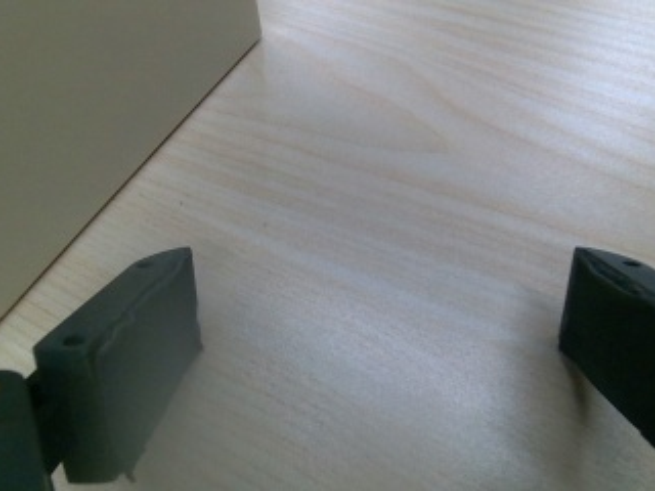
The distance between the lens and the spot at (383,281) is 13.1 cm.
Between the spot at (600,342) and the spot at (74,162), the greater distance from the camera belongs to the spot at (74,162).
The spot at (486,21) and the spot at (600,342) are 16.2 cm apart.
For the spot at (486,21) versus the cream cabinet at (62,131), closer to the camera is the cream cabinet at (62,131).
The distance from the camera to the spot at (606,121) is 15.8 cm.
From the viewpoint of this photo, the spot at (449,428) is 11.0 cm away.
